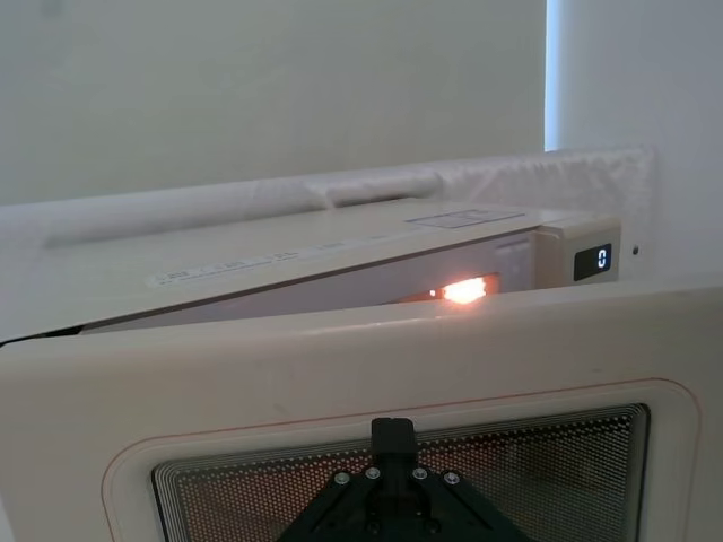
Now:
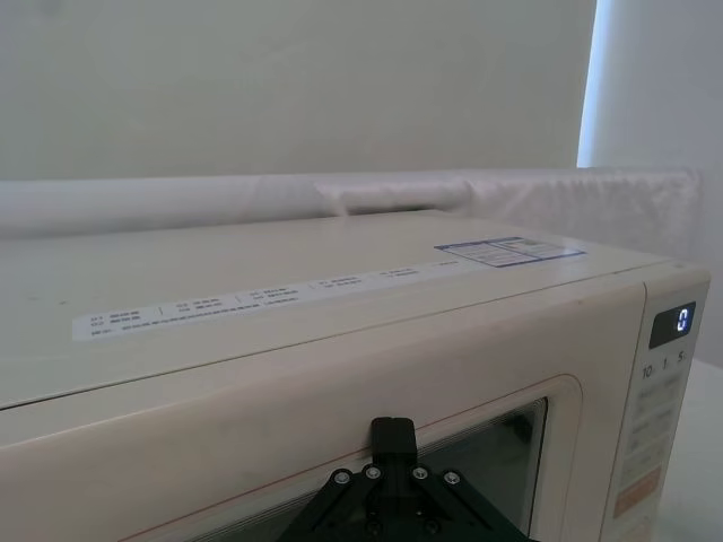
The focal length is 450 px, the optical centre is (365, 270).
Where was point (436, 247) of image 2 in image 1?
[406, 221]
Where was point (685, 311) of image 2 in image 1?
[603, 251]
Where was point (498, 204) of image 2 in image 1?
[467, 189]
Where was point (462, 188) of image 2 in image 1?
[433, 177]
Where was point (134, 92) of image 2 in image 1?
[145, 119]
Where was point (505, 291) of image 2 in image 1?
[451, 242]
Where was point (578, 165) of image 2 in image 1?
[545, 149]
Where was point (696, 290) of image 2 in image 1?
[609, 234]
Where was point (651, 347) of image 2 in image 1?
[576, 279]
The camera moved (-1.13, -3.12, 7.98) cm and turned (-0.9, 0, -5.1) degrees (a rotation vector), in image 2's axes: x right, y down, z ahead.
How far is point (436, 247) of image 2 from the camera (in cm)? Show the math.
Same point in image 1: (406, 221)
Lens distortion: small
Without the rotation = (406, 221) rotated by (0.9, 0, 5.1) degrees = (411, 218)
Disparity in y = 218 - 247 = -29 px
Pixels from centre = 218 - 270 = -52 px
Depth = (focal length * move down - pixels from centre * move ahead) / disparity = (450 * (-3.12) - (-52) * 7.98) / (-29) = (-1404 - (-414.96)) / (-29) = -989.04 / (-29) = 34.1 cm
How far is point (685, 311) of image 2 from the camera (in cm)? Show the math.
Same point in image 1: (603, 251)
Lens distortion: small
Without the rotation = (603, 251) rotated by (0.9, 0, 5.1) degrees = (604, 265)
Disparity in x = 604 - 685 = -81 px
Pixels from centre = 604 - 365 = 239 px
Depth = (focal length * move right - pixels from centre * move ahead) / disparity = (450 * (-1.13) - 239 * 7.98) / (-81) = (-508.5 - 1907.22) / (-81) = -2415.72 / (-81) = 29.8 cm
